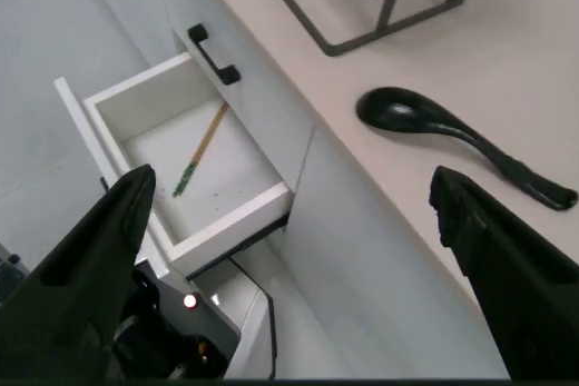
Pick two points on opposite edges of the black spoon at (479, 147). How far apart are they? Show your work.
Real span ≈ 16.3 cm
Edges: (363, 95), (578, 193)
Span in the image = √((578 − 363)² + (193 − 95)²) = 236 px
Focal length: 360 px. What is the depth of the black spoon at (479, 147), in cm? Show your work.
Distance = focal length × real span / span in the image = 360 × 16.3 / 236 = 24.9 cm
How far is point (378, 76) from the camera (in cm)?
29.0
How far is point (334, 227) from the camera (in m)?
0.427
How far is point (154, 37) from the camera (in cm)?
78.3
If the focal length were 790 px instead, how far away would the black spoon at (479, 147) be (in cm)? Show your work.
Distance = focal length × real span / span in the image = 790 × 16.3 / 236 = 54.6 cm
